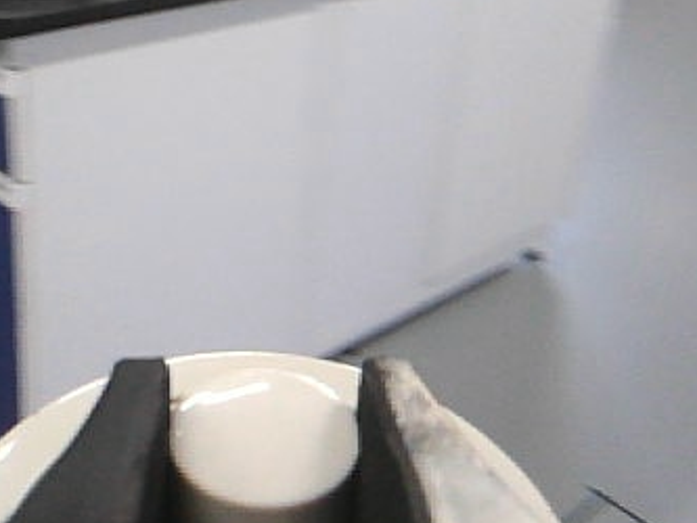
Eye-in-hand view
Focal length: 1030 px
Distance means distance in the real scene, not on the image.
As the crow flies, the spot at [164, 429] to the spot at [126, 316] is 139 cm.
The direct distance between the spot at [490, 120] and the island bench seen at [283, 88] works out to 60 cm.
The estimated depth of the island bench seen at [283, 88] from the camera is 149 cm.
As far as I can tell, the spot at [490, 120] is 197 cm from the camera.
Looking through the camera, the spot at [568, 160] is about 228 cm away.
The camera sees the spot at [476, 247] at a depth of 214 cm.
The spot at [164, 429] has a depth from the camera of 11 cm.
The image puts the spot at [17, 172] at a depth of 121 cm.
